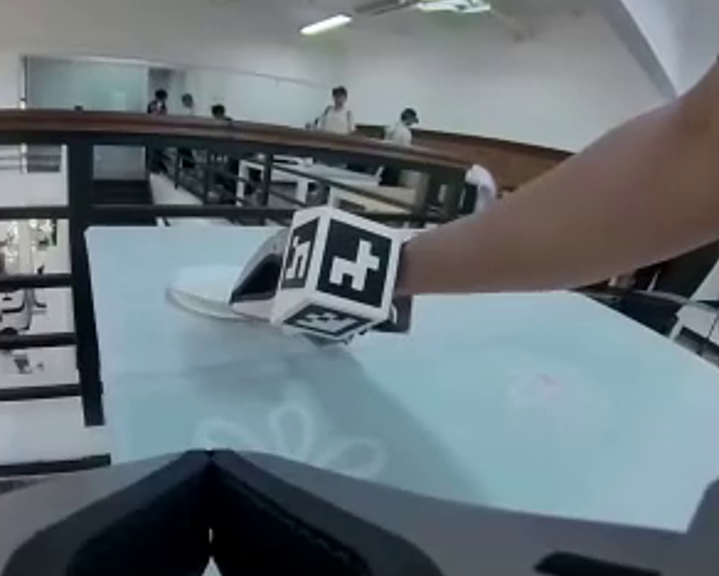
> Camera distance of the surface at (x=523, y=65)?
450.4 cm.
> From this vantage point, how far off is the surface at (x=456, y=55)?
501.8 cm.
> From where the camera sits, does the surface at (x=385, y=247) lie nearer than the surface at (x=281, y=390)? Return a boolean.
True
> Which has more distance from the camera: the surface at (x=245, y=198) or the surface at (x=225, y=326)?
The surface at (x=245, y=198).
